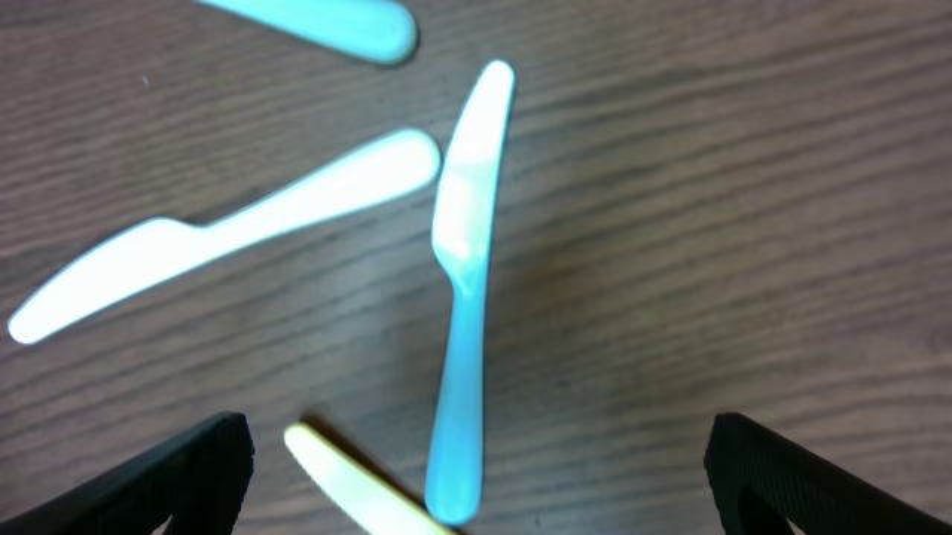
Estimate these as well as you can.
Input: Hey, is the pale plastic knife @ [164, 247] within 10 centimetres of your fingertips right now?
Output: No.
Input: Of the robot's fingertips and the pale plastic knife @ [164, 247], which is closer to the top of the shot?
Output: The pale plastic knife @ [164, 247].
